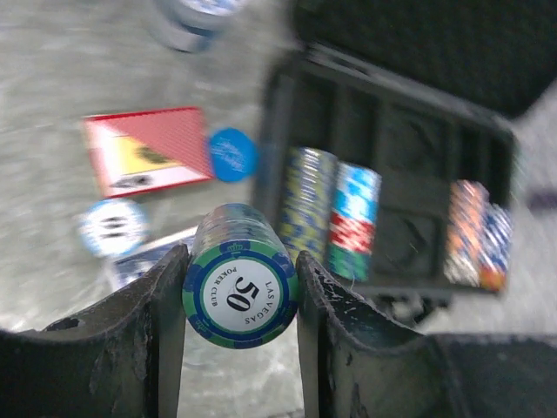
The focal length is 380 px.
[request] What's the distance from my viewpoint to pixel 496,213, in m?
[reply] 0.443 meters, roughly.
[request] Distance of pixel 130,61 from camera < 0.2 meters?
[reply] No.
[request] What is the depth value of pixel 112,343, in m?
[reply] Around 0.067 meters.
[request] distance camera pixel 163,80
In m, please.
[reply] Somewhere near 0.326 meters.
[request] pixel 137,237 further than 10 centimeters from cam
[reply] Yes.
